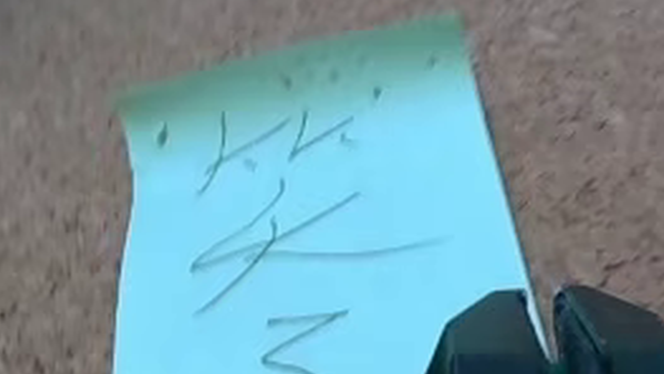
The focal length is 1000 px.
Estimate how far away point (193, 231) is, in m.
0.13
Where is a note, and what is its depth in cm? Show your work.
Pixel: (321, 213)
Opposite edges: (113, 349), (516, 242)
Span in pixels = sqrt((516 - 113)^2 + (349 - 242)^2) = 417 px
Real span: about 5.2 cm
Distance = focal length * real span / span in pixels = 1000 * 5.2 / 417 = 12.5 cm
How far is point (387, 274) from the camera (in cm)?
12.6
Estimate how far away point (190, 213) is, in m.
0.14
